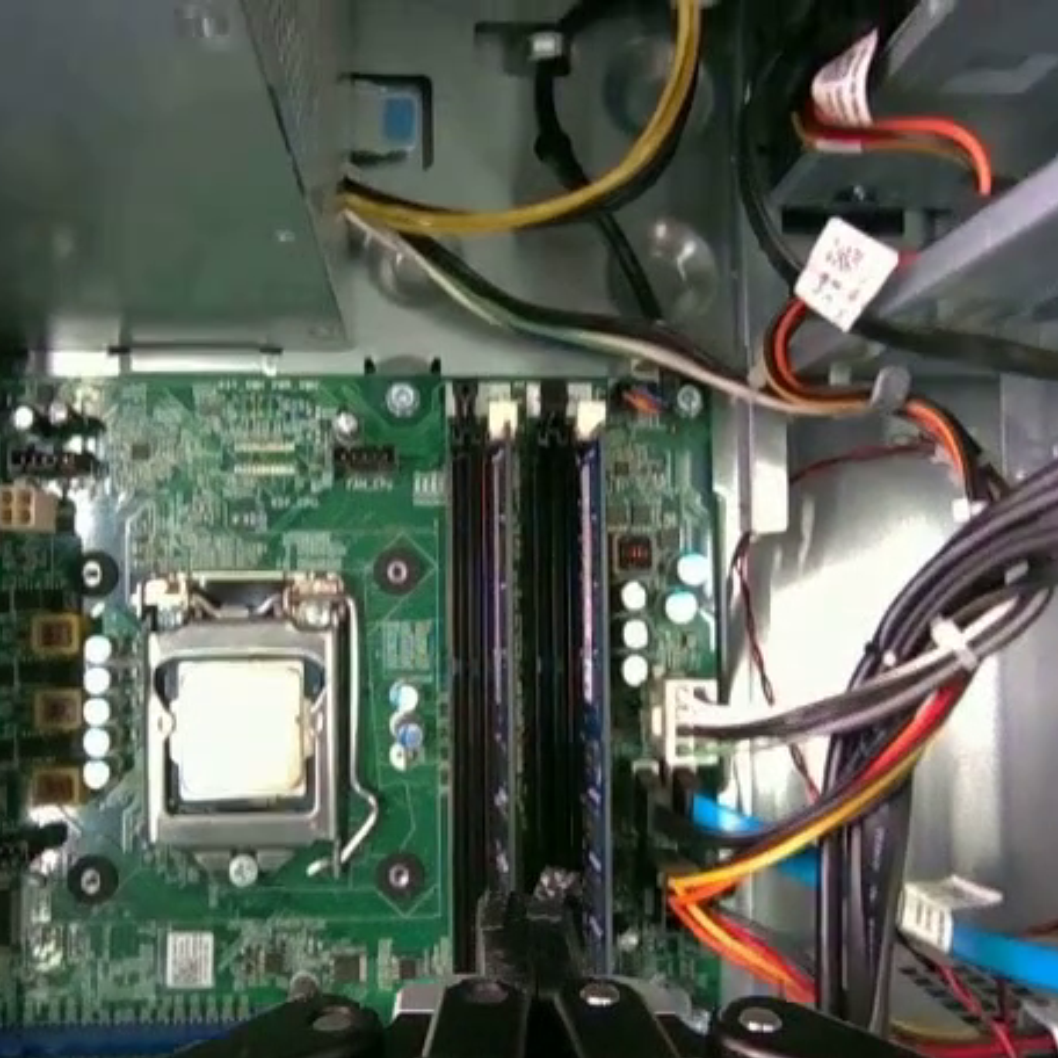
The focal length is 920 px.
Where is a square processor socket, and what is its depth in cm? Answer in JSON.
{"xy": [242, 741], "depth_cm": 22.2}
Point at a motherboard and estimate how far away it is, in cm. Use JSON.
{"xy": [175, 690], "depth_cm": 22.2}
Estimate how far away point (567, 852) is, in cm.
22.6
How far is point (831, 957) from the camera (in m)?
0.182
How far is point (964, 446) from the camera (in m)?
0.204
